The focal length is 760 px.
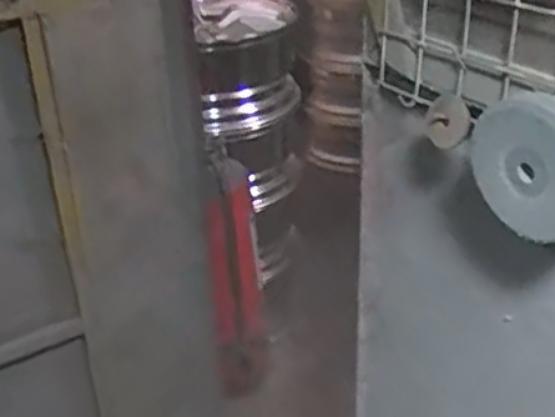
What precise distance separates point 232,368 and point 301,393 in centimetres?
16.0

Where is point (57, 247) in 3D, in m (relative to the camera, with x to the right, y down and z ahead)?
(-0.366, 0.065, 1.266)

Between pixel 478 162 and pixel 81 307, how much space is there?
2.896ft

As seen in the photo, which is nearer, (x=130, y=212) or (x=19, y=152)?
(x=19, y=152)

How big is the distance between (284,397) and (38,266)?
64.4 cm

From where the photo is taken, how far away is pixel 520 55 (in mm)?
629

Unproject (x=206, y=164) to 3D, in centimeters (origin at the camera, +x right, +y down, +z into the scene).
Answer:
(-13.3, -8.2, 141.8)

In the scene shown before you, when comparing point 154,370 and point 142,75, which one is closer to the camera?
point 142,75

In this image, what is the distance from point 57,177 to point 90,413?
1.789ft

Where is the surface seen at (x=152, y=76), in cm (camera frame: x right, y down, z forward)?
(-19.9, -21.0, 121.5)

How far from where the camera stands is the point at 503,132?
619 mm

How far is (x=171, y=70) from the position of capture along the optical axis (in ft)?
4.02

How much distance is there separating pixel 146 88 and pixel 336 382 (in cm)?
78.2

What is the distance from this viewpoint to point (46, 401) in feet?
4.74

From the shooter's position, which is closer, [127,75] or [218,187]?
[127,75]

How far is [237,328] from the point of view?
5.272 ft

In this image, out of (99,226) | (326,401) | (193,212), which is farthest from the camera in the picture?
(326,401)

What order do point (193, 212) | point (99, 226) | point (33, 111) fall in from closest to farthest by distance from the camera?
point (33, 111)
point (99, 226)
point (193, 212)

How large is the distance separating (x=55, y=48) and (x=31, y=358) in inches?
22.09

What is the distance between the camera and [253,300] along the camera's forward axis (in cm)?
161.5

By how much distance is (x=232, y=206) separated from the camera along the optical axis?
59.28 inches

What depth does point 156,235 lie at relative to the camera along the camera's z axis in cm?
139.6

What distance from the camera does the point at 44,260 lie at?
1289 millimetres
